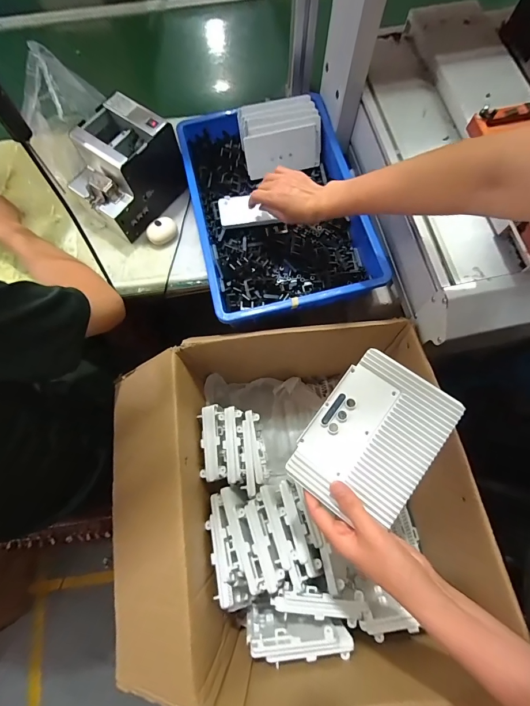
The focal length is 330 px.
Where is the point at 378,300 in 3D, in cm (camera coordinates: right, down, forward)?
(21.0, -9.7, 60.6)

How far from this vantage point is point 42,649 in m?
1.091

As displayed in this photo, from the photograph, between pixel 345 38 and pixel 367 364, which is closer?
pixel 367 364

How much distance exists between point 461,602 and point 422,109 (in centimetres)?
67.2

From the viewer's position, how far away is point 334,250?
612 millimetres

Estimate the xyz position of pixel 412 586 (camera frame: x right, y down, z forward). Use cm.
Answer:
(13.9, 22.0, 30.9)

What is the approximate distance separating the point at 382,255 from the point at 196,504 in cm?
51.2

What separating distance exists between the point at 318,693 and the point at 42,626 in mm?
1184

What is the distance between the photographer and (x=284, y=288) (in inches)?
22.83

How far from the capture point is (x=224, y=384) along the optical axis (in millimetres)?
771

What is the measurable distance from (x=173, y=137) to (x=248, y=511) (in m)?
0.656

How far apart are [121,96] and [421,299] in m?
0.607

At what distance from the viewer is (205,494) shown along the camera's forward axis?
1.866 feet

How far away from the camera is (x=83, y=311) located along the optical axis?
1.607 feet

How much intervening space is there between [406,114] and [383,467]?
0.543m

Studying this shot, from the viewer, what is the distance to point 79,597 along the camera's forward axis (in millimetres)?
1189

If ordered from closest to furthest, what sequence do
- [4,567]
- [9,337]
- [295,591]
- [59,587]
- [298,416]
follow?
[9,337]
[295,591]
[298,416]
[4,567]
[59,587]

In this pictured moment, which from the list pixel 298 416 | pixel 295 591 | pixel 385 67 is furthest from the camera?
pixel 298 416

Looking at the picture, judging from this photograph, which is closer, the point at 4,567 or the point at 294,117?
the point at 294,117

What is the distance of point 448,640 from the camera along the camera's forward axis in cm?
28.8

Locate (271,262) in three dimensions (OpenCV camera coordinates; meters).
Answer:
(0.012, -0.169, 0.613)

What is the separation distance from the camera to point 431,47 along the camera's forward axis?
1.821 feet

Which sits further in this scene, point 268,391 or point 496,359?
point 496,359
